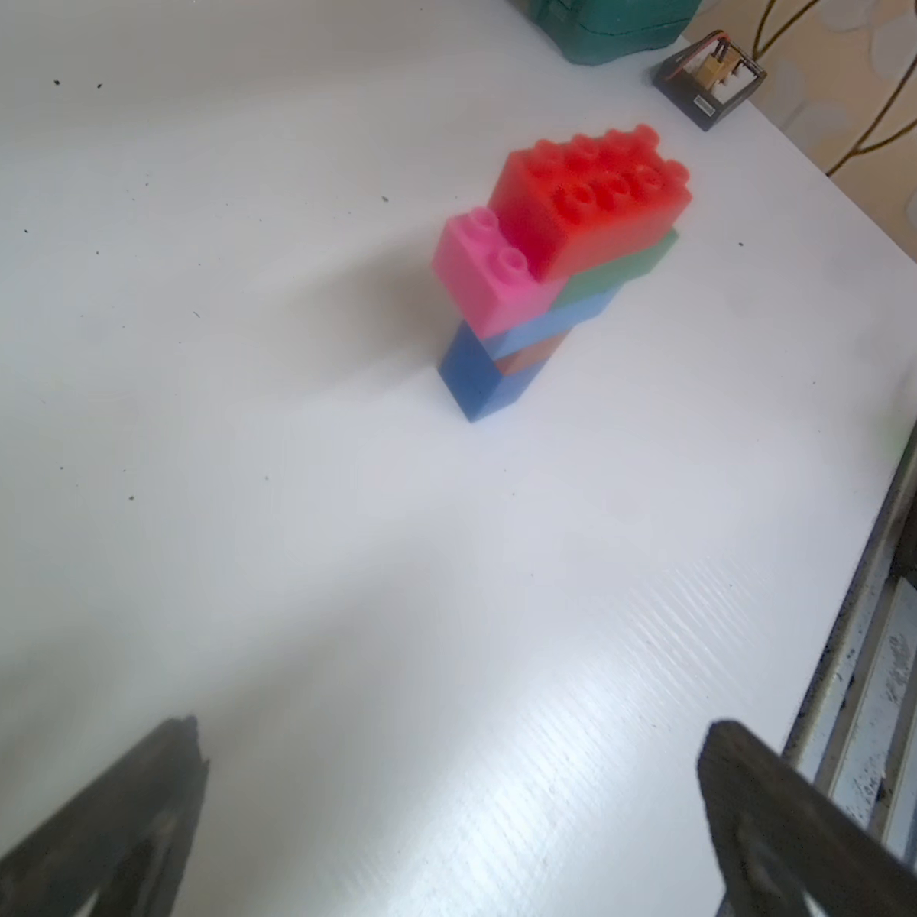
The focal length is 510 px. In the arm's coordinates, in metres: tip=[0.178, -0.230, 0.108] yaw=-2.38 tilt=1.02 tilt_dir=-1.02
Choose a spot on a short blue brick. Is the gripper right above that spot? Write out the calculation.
Short blue brick: pixel (482, 390)
Spot straight below the gripper: (362, 755)
Offset right in the image ≈ 0.037 m
Offset up in the image ≈ 0.133 m
Image right, in the arm's axes = (cos(yaw), sin(yaw)) = (cos(-2.38), sin(-2.38)) = (-0.724, -0.690)
Image up, in the arm's axes = (-sin(yaw), cos(yaw)) = (0.690, -0.724)
Move = offset right × image right + offset up × image up = 0.037 × (-0.724, -0.690) + 0.133 × (0.690, -0.724) = (0.065, -0.122) m
Target = tip + move = (0.178, -0.230) + (0.065, -0.122) = (0.243, -0.352) m
Distance to move = √(0.065² + (-0.122)²) = 0.138 m
Lined up (within 0.02 m)? 0.138 ≥ 0.02, so no
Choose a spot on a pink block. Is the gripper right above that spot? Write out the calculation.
Pink block: pixel (482, 269)
Spot straight below the gripper: (362, 755)
Offset right in the image ≈ 0.012 m
Offset up in the image ≈ 0.128 m
Image right, in the arm's axes = (cos(yaw), sin(yaw)) = (cos(-2.38), sin(-2.38)) = (-0.724, -0.690)
Image up, in the arm's axes = (-sin(yaw), cos(yaw)) = (0.690, -0.724)
Move = offset right × image right + offset up × image up = 0.012 × (-0.724, -0.690) + 0.128 × (0.690, -0.724) = (0.080, -0.101) m
Target = tip + move = (0.178, -0.230) + (0.080, -0.101) = (0.258, -0.331) m
Distance to move = √(0.080² + (-0.101)²) = 0.129 m
Lined up (within 0.02 m)? 0.129 ≥ 0.02, so no
